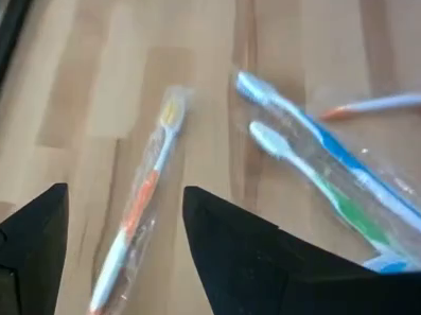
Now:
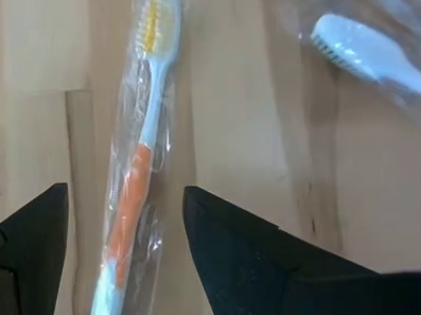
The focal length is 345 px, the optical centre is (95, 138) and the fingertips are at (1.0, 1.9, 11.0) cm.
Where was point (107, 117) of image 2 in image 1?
[138, 155]
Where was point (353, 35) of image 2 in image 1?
[267, 133]
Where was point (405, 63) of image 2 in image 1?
[291, 151]
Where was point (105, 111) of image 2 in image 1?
[137, 153]
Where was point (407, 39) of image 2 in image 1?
[291, 139]
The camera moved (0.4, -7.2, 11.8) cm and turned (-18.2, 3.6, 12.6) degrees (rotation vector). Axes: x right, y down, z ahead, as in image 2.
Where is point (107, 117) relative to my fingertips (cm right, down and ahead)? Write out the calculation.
Match in image 1: (138, 155)
Lens distortion: small
Without the rotation = (138, 155) rotated by (18.2, -3.6, -12.6) degrees = (108, 36)
Disparity in y = 36 - 117 = -81 px
Pixels from centre = 36 - 138 = -102 px
Depth = (focal length · move down - pixels from centre · move ahead) / disparity = (345 · (-7.2) - (-102) · 11.8) / (-81) = (-2484 - (-1203.6)) / (-81) = -1280.4 / (-81) = 15.8 cm
Right of the camera = (x - centre x) · depth / focal length = (107 - 95) · 15.8 / 345 = 0.5 cm
Down from the camera = (y - centre y) · depth / focal length = (117 - 138) · 15.8 / 345 = -1.0 cm
From the fingertips = (right, down, depth) - fingertips = (0.5, -1.0, 15.8) - (1.0, 1.9, 11.0) = (-0.5, -2.9, 4.8) cm
Between the fingers? no
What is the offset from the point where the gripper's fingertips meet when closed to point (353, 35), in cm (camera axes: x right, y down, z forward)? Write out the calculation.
Match in image 1: (267, 133)
Lens distortion: small
Without the rotation = (267, 133) rotated by (18.2, -3.6, -12.6) degrees = (235, -16)
Disparity in x = 235 - 353 = -118 px
Pixels from centre = 235 - 95 = 140 px
Depth = (focal length · move right - pixels from centre · move ahead) / disparity = (345 · 0.4 - 140 · 11.8) / (-118) = (138 - 1652) / (-118) = -1514 / (-118) = 12.8 cm
Right of the camera ≈ 9.7 cm
Down from the camera ≈ -3.9 cm
From the fingertips = (right, down, depth) - fingertips = (9.7, -3.9, 12.8) - (1.0, 1.9, 11.0) = (8.7, -5.8, 1.8) cm
Between the fingers? no
